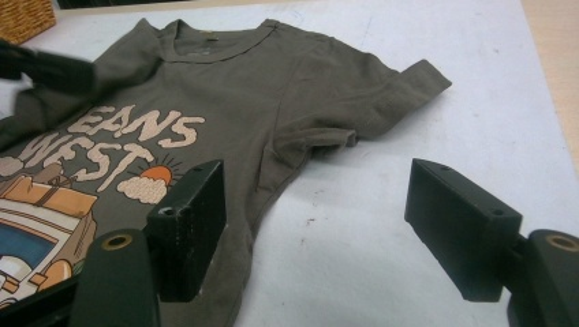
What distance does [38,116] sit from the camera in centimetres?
23.9

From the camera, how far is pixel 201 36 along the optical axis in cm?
33.5

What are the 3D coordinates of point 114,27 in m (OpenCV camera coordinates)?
(-0.248, -0.192, 0.417)

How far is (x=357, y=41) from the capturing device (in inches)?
10.41

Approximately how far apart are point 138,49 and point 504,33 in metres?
0.320

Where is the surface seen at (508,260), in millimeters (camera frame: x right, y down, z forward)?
(49, 22, 66)

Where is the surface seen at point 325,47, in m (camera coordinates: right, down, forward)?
(0.033, -0.105, 0.267)

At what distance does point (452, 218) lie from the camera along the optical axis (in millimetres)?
77

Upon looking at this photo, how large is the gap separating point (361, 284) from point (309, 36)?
23.7 cm

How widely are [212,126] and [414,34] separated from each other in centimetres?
18.8

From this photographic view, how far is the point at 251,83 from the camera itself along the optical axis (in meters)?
0.248

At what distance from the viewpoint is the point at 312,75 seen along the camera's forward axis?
0.240 m

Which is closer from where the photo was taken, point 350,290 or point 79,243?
point 350,290

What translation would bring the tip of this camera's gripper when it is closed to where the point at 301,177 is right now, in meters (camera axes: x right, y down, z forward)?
(-0.002, 0.002, 0.058)

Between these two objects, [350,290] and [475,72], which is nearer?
[350,290]

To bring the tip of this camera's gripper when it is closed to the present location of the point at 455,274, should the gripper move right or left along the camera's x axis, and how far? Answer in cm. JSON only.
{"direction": "right", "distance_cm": 3.4}

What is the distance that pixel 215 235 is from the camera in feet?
0.303

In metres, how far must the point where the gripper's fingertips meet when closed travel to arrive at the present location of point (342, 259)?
0.045

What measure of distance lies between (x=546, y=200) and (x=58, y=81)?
0.324 meters

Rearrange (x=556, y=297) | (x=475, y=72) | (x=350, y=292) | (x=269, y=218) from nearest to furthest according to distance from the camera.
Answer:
(x=556, y=297) → (x=350, y=292) → (x=269, y=218) → (x=475, y=72)

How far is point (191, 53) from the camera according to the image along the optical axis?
1.013 feet

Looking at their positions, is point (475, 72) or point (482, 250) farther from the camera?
point (475, 72)

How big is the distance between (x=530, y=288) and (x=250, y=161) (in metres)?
0.147

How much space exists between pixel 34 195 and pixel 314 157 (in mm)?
192

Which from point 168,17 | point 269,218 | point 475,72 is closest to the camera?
point 269,218

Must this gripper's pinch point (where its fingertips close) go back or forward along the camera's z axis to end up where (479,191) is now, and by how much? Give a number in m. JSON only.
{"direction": "back", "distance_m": 0.037}

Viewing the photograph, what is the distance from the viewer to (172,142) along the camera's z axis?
214 millimetres
